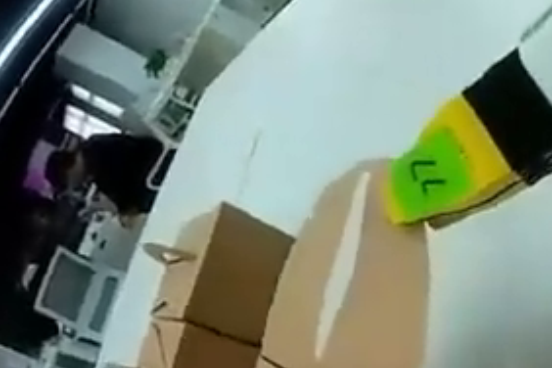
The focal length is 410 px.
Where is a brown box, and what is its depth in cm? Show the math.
Position in the image: (222, 261)
Edges: (192, 324), (229, 207)
Apparent size = √((229 − 192)² + (324 − 207)²) = 123 px
Actual size ≈ 9.3 cm
Depth = focal length × actual size / apparent size = 410 × 9.3 / 123 = 31.0 cm
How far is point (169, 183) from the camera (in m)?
1.01
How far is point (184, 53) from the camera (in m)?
3.63
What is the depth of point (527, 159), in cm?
9.8
